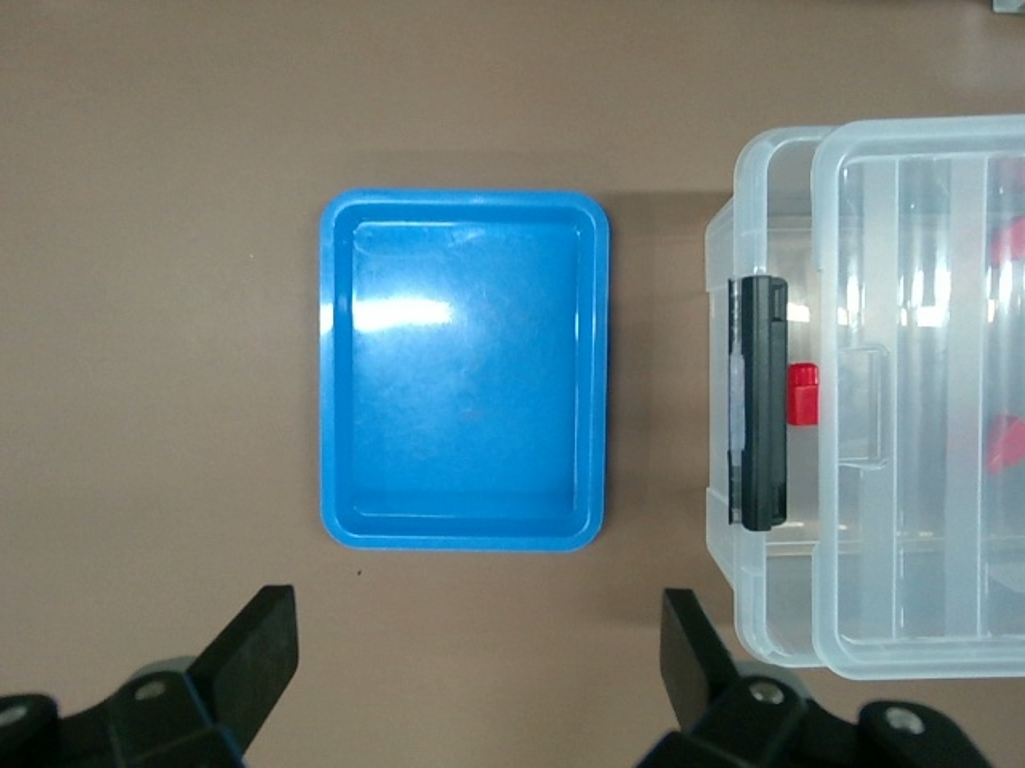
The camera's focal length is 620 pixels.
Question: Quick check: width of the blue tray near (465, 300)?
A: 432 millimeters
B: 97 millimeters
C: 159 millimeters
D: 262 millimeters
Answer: D

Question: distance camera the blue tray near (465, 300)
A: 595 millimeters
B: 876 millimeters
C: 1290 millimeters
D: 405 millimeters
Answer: A

